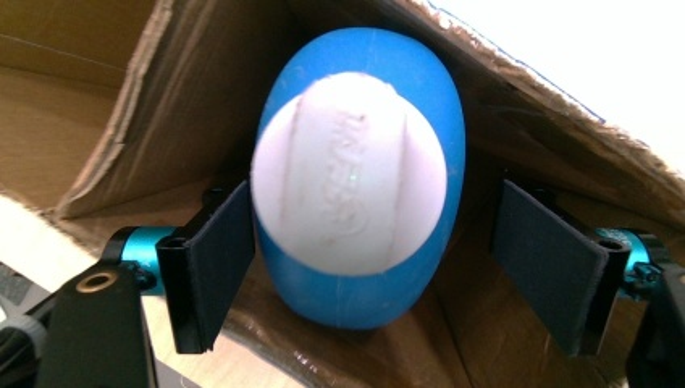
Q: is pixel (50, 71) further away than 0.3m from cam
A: no
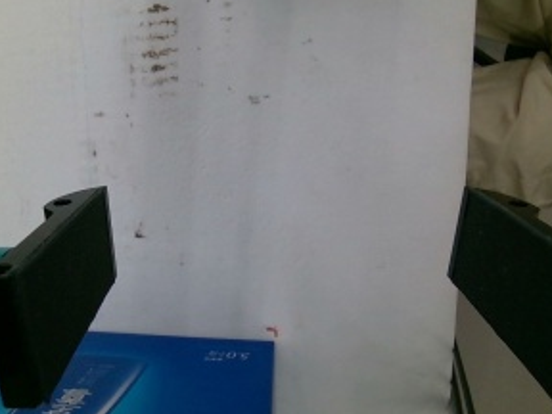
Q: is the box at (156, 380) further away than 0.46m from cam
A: no
